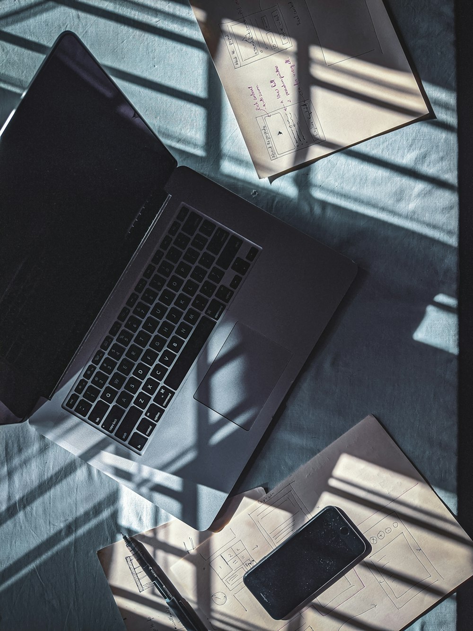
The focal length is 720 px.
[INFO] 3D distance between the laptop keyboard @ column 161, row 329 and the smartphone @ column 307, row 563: 32.0 cm
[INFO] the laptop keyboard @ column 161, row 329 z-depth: 82.5 cm
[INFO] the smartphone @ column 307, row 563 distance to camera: 83.5 cm
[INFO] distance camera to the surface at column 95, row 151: 78.8 cm
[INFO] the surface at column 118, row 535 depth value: 86.7 cm
